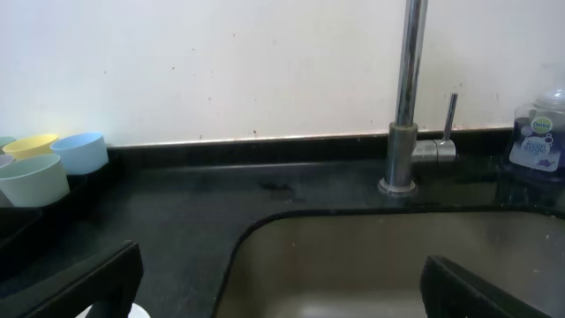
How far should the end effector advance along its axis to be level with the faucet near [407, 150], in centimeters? Roughly 27 centimeters.
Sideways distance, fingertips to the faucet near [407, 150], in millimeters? Maybe 151 millimeters right.
